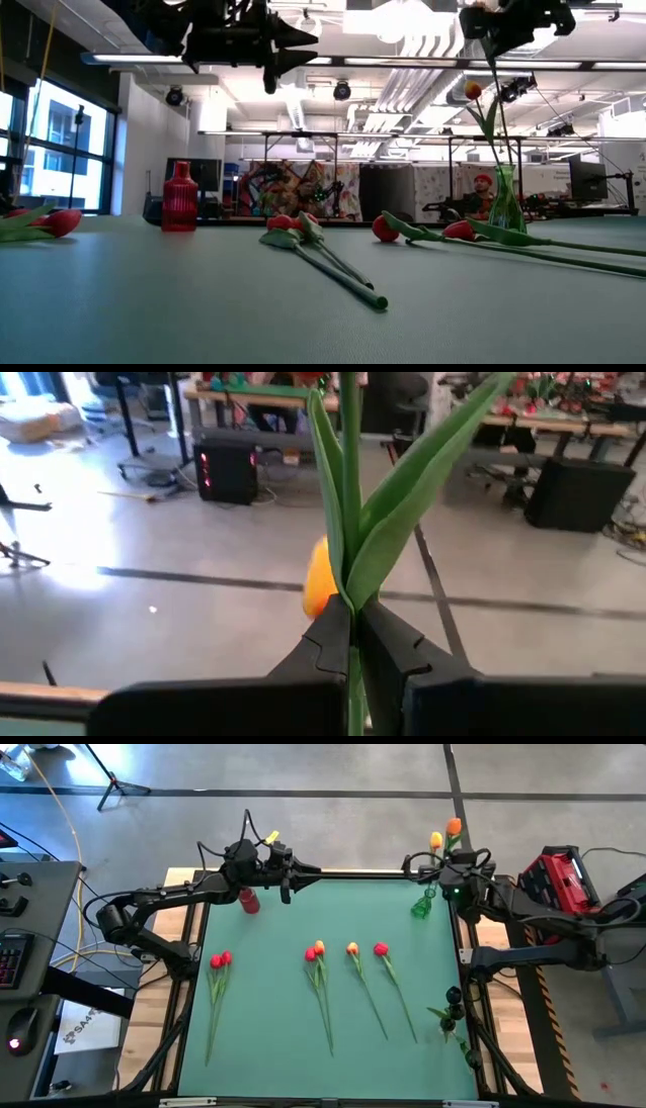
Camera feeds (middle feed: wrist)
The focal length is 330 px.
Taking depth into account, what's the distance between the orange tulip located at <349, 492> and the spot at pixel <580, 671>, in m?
Just about 2.055 m.
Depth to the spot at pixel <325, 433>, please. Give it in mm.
I'd say 100 mm.
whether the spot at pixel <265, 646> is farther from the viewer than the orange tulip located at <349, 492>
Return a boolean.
true
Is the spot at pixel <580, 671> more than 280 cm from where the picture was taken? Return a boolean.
false
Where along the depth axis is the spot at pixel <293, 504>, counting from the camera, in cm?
That's 295.4 cm.
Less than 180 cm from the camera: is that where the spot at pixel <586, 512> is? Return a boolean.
false
